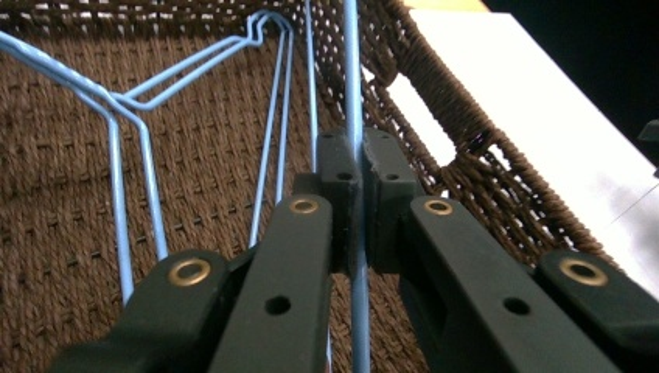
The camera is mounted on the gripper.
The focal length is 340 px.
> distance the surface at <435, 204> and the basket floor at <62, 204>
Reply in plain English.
I get 209 millimetres.
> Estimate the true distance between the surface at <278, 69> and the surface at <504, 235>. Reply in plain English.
It comes to 231 millimetres.
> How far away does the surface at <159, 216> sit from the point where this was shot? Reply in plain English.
206 millimetres from the camera.
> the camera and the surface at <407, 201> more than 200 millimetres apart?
no
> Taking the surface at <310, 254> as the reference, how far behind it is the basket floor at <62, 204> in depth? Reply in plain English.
About 126 millimetres further away.
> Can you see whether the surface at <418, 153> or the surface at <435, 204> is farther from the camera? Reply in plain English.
I'd go with the surface at <418, 153>.
